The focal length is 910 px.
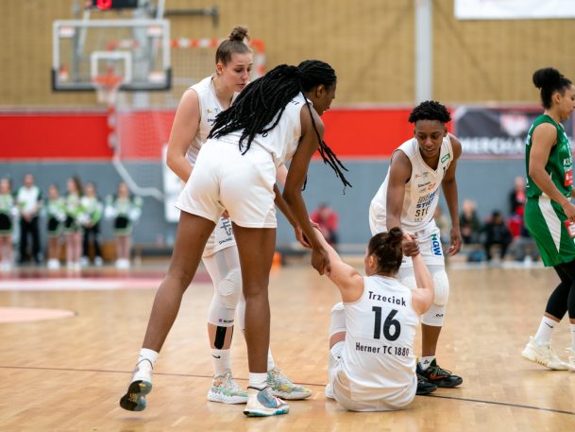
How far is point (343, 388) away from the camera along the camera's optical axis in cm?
441

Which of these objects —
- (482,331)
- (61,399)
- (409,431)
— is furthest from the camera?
(482,331)

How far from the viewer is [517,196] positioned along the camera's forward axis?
18.9m

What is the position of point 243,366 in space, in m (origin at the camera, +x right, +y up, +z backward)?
(-0.28, -0.96, -5.82)

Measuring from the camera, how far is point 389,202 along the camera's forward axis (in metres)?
5.08

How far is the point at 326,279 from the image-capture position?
1450 cm

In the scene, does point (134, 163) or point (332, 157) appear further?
point (134, 163)

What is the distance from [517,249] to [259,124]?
1417 centimetres

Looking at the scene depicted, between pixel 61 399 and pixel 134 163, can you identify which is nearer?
pixel 61 399

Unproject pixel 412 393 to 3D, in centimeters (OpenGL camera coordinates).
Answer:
(62, -88, -446)

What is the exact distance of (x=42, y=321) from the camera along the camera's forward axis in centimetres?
855

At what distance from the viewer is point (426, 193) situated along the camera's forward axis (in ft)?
17.3

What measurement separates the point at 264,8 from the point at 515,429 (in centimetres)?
1748

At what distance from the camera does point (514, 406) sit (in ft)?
14.7

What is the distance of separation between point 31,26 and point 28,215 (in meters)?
4.98

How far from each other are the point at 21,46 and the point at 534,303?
1516 centimetres

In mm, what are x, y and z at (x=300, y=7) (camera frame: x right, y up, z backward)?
(298, 4694, -20379)

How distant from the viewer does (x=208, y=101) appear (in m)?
4.87

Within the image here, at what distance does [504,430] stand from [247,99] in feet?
6.55

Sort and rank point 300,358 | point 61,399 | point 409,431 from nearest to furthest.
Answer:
point 409,431 → point 61,399 → point 300,358

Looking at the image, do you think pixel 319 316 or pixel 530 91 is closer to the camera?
pixel 319 316

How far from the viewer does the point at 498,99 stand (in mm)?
19926

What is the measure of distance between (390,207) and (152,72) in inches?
496
